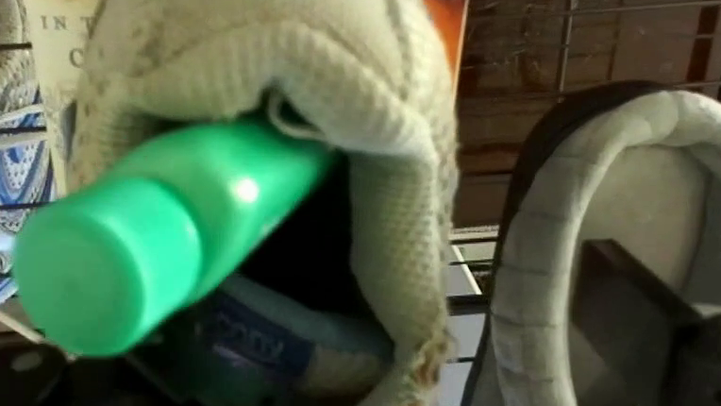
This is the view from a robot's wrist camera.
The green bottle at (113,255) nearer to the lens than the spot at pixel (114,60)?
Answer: yes
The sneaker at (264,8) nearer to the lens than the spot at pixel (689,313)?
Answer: yes
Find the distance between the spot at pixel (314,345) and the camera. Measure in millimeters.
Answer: roughly 160 millimeters
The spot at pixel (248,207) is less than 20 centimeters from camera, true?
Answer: yes
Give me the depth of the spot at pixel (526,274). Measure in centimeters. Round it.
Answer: roughly 26 centimeters
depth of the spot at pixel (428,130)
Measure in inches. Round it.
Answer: roughly 5 inches
